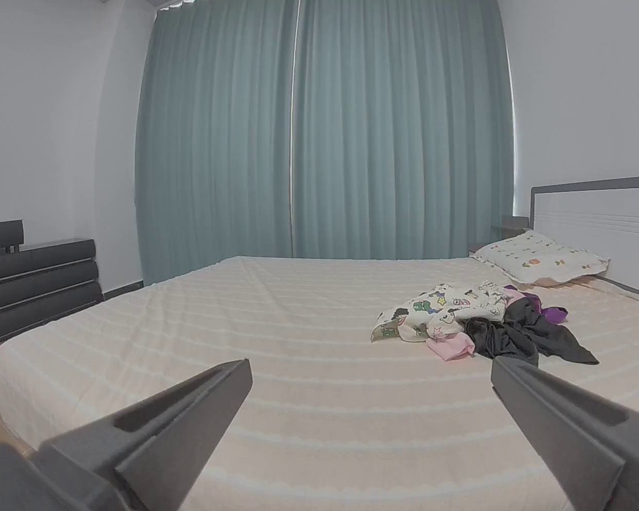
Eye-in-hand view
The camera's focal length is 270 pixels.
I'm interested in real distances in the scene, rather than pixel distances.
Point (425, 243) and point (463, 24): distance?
Roughly 180.6 cm
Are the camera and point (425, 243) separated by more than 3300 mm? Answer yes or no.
No
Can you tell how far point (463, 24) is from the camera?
Roughly 140.9 cm
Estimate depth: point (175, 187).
Roughly 221.9 cm
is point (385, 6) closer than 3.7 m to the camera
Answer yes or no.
Yes
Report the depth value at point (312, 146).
Roughly 188.9 cm
